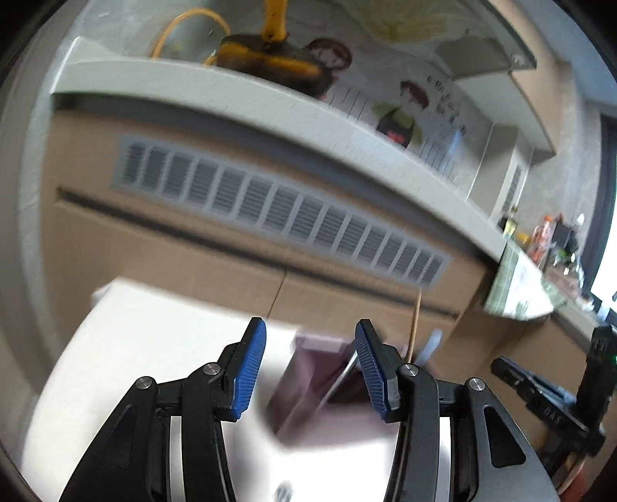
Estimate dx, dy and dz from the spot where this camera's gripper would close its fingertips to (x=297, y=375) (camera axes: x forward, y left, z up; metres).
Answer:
(0.053, 0.010, -0.061)

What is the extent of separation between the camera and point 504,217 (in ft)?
2.743

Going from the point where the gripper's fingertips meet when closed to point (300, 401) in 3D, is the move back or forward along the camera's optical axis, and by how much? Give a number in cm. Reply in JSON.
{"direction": "forward", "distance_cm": 4.4}

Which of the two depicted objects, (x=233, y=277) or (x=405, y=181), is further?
(x=233, y=277)

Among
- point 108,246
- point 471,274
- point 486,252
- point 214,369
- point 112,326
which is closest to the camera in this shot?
point 214,369

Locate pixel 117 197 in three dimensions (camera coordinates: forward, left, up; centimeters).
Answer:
(24.8, 27.5, 9.2)

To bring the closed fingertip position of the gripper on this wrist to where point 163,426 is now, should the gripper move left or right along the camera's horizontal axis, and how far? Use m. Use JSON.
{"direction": "left", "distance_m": 0.050}

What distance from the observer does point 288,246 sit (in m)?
0.333

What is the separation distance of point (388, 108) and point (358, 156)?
733 millimetres

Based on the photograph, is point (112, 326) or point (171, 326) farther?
point (171, 326)

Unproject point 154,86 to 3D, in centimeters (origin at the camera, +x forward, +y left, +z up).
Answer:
(18.2, 18.8, 21.3)

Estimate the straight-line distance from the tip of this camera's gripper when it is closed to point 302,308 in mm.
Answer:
258

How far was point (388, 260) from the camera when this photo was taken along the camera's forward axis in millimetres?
376

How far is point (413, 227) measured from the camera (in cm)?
36.0

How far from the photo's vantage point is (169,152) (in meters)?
0.245

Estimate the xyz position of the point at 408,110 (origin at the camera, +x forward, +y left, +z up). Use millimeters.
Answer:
(781, -414, 627)

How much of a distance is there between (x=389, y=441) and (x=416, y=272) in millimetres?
288

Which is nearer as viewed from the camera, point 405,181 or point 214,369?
point 214,369

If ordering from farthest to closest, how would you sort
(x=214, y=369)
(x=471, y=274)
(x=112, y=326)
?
(x=471, y=274), (x=112, y=326), (x=214, y=369)

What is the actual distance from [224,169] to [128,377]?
0.904ft

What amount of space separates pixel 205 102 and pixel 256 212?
0.528 ft

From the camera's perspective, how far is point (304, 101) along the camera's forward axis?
23.3 cm

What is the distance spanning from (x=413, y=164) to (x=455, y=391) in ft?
0.993

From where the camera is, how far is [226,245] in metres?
0.319

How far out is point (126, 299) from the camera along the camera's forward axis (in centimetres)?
27.0

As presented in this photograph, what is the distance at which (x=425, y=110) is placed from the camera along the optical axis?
0.787 meters

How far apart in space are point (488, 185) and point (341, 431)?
1.220 m
